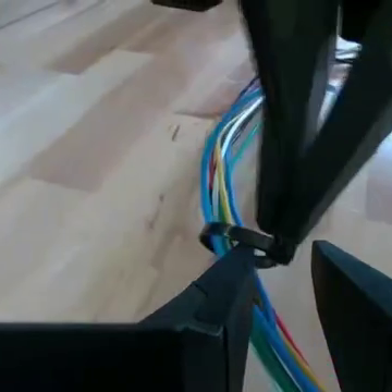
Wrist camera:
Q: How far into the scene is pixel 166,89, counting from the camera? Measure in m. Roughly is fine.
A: 0.27 meters
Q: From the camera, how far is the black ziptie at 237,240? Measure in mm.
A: 105 millimeters
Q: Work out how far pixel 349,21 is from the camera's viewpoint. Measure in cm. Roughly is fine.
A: 11 centimeters
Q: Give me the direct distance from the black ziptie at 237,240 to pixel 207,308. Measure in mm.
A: 43 millimeters
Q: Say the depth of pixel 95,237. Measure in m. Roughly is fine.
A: 0.17 meters
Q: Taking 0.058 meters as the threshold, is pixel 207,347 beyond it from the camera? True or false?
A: False
